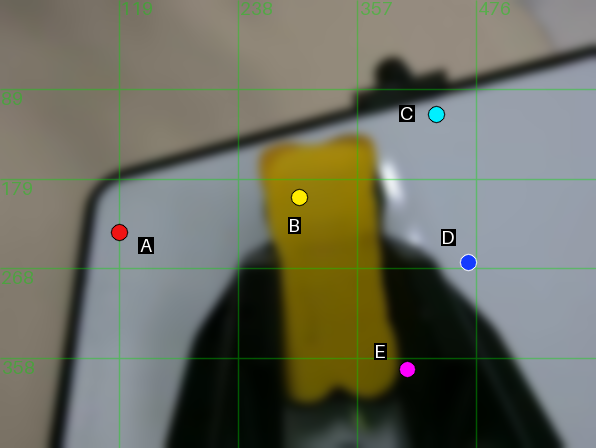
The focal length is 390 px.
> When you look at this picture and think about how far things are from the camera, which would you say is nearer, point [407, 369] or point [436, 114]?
point [407, 369]
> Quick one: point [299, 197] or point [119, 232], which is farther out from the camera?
point [119, 232]
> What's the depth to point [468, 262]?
106 millimetres
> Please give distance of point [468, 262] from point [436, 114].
49 millimetres
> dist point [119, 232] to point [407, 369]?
99 millimetres
